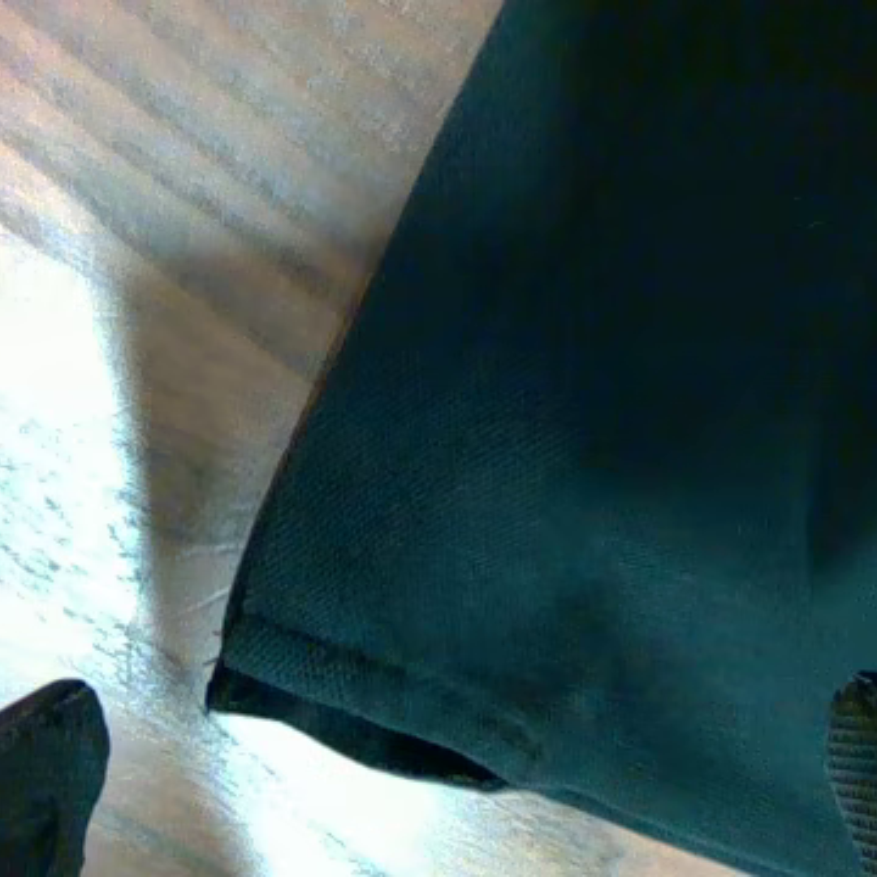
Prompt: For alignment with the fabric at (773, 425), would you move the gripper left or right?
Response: right

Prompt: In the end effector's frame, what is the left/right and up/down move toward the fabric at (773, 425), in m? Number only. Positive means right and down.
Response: (0.043, -0.026)

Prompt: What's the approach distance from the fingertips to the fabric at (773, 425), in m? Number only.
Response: 0.028

